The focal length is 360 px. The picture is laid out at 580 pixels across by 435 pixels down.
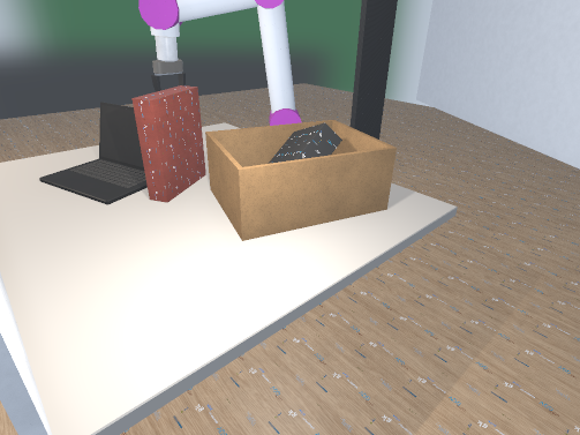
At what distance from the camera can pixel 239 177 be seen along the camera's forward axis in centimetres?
74.4

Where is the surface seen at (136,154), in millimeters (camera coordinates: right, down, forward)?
(-481, -202, 1148)

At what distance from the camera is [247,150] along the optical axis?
40.82 inches

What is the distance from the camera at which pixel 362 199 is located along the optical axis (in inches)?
35.89

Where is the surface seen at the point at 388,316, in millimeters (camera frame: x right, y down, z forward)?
(406, 406, 1513)

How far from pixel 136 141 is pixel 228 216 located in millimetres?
471

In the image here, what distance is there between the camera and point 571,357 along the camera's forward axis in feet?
4.41

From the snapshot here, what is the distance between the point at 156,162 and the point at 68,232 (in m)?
0.26

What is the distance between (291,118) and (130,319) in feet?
2.66

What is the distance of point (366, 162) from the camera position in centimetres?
86.3

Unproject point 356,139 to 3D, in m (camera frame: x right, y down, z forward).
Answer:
(0.188, -0.221, 1.011)

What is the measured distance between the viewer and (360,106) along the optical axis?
259.3 centimetres

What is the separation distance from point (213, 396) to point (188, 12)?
117.8cm

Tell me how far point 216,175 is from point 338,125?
15.80 inches

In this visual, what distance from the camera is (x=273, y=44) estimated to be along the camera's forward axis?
1.10 meters

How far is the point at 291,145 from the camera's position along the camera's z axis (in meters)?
0.97

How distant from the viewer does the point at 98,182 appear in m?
1.06

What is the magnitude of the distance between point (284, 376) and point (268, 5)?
1.17 meters
